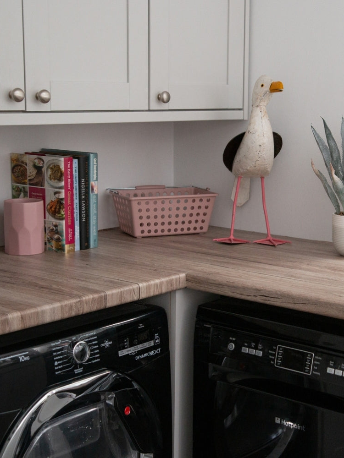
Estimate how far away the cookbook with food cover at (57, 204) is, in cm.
179.4
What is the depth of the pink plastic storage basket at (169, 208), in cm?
202.0
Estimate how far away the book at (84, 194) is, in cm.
184.0
